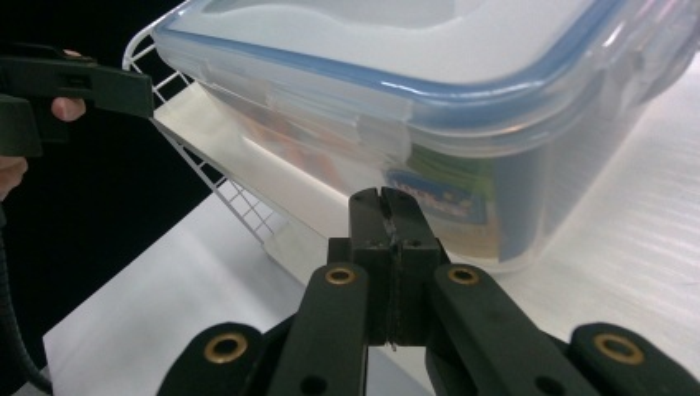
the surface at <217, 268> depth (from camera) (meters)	0.435
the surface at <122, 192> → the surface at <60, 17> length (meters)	0.420
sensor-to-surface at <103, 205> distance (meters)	0.937
